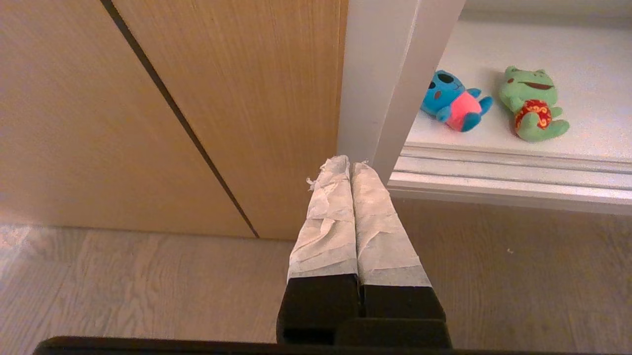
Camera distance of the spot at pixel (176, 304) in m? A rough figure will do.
About 0.65 m.
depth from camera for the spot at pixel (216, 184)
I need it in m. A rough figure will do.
Roughly 0.44 m.
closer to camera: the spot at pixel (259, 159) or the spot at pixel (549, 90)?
I'd say the spot at pixel (259, 159).
